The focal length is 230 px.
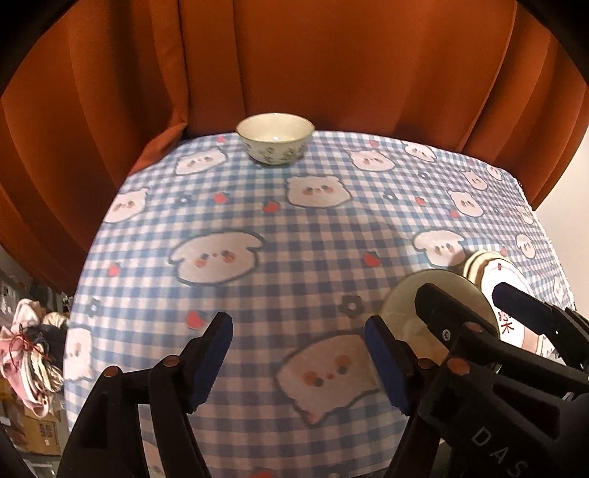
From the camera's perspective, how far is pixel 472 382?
1.54 inches

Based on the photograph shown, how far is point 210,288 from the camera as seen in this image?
0.241 meters

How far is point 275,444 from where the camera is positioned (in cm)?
15.8

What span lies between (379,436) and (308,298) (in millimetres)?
174

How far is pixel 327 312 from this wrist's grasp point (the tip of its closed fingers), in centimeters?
11.4

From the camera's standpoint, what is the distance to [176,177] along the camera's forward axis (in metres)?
0.344

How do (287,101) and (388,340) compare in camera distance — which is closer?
(388,340)

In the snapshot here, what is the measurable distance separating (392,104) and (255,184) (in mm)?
371

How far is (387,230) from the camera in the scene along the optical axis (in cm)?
30.5

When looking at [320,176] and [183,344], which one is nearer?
[183,344]

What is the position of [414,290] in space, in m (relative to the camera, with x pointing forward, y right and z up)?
(0.167, 0.097, -0.027)

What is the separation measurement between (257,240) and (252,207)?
0.059 metres

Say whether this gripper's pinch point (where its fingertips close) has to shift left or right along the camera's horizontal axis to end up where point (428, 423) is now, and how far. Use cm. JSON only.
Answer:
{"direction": "right", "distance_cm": 4.1}

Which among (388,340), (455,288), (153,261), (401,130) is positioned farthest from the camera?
(401,130)

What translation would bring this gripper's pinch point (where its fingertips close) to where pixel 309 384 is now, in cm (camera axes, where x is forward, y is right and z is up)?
(6.4, 1.2, -8.9)

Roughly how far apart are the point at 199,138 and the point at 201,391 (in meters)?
0.496

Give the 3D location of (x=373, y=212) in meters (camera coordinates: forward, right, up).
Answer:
(0.325, 0.116, 0.068)

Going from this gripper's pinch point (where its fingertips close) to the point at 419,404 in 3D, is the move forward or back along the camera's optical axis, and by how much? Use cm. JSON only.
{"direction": "back", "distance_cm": 7.6}

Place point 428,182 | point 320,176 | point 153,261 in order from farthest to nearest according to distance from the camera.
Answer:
1. point 428,182
2. point 320,176
3. point 153,261

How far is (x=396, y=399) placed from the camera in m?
0.067

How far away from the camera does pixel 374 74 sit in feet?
1.081

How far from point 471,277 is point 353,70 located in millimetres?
422

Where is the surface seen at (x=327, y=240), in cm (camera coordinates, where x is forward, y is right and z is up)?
(29.0, 3.9, 2.2)

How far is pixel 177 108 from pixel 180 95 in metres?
0.027

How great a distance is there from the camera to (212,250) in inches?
10.58

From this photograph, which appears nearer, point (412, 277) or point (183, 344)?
point (412, 277)

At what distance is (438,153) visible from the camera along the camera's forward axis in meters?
0.469
